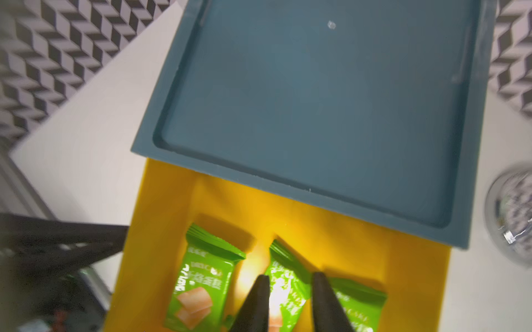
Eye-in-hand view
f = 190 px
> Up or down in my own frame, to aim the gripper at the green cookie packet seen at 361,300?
Go down.
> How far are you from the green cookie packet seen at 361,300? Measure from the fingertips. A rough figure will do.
My estimate: 0.11 meters.
